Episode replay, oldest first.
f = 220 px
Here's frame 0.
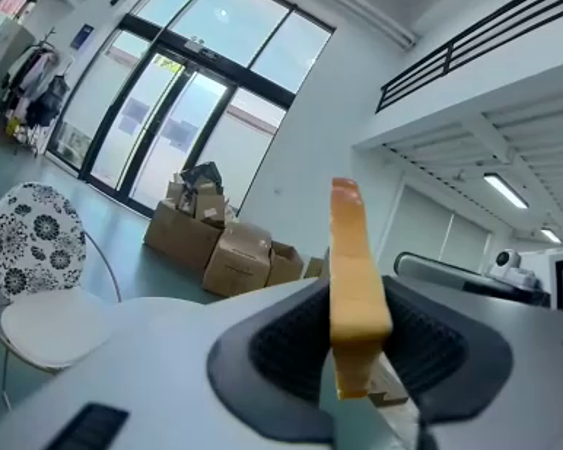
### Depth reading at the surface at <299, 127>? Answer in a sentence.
The camera is 3.15m from the surface at <299, 127>.

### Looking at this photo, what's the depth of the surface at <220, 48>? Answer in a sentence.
The depth is 3.04m.

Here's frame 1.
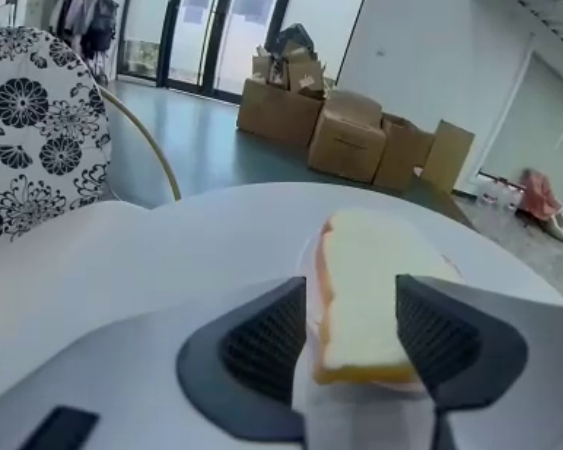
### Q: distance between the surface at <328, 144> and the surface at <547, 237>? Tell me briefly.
~4.04m

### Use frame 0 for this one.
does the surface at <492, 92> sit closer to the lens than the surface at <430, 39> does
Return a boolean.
True

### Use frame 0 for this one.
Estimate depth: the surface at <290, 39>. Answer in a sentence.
I'd estimate 3.11m.

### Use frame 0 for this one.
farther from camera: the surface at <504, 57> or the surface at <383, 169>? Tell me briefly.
Probably the surface at <383, 169>.

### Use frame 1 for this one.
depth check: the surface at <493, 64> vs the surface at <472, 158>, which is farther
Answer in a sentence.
The more distant is the surface at <472, 158>.

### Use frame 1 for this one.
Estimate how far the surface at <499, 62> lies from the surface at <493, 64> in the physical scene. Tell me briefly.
Somewhere around 0.11m.

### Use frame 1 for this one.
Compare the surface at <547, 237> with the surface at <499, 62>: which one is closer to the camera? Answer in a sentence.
The surface at <499, 62> is closest.

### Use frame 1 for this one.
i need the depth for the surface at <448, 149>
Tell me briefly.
About 2.16m.

